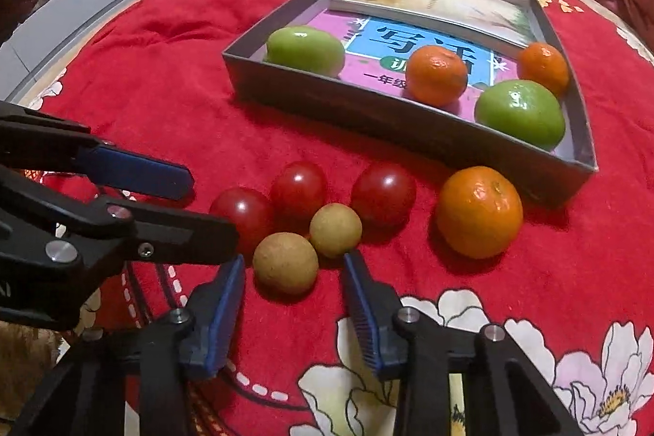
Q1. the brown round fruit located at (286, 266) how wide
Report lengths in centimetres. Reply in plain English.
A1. The real-world width of the brown round fruit located at (286, 266) is close to 2.7cm.

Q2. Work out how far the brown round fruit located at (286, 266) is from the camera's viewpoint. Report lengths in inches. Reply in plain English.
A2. Seen from the camera, the brown round fruit located at (286, 266) lies at a depth of 4.4in.

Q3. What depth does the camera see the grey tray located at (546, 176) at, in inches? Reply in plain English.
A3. The grey tray located at (546, 176) sits 4.2in from the camera.

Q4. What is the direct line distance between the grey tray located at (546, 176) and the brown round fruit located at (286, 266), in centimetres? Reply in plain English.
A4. Straight-line distance, the grey tray located at (546, 176) to the brown round fruit located at (286, 266): 13.0cm.

